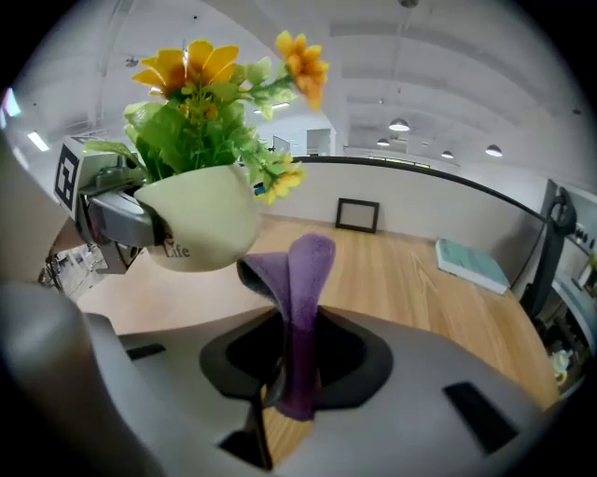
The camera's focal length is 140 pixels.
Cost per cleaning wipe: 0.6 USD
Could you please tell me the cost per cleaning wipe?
0.6 USD
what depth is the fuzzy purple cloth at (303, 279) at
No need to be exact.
roughly 4 inches
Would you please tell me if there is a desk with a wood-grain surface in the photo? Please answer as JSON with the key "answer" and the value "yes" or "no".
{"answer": "yes"}
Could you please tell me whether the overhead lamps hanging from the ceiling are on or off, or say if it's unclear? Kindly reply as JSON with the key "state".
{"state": "unclear"}
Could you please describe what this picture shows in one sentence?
A fisheye view from a gripper holding a purple cloth, with another gripper holding a pale pot of orange and yellow flowers above a wooden desk that has a black frame and a teal book-like object on it.
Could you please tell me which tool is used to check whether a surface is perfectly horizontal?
A spirit level
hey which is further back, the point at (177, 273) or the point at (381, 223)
the point at (381, 223)
